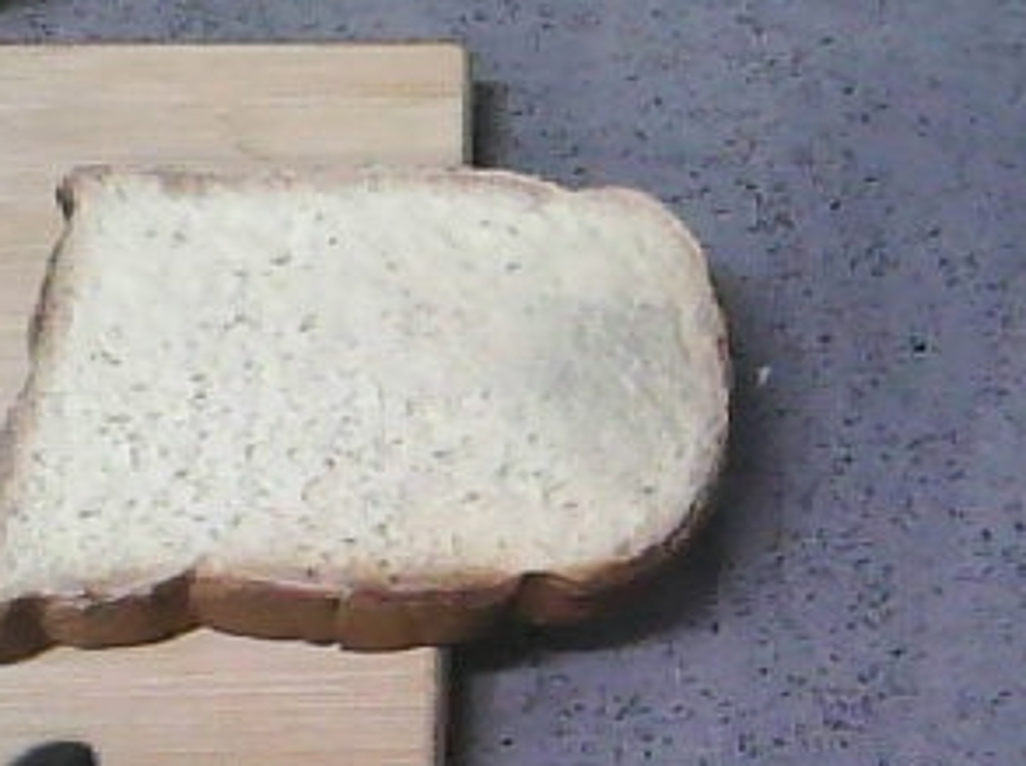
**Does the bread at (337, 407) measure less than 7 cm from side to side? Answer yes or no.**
no

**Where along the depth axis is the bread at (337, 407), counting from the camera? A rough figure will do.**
33 cm

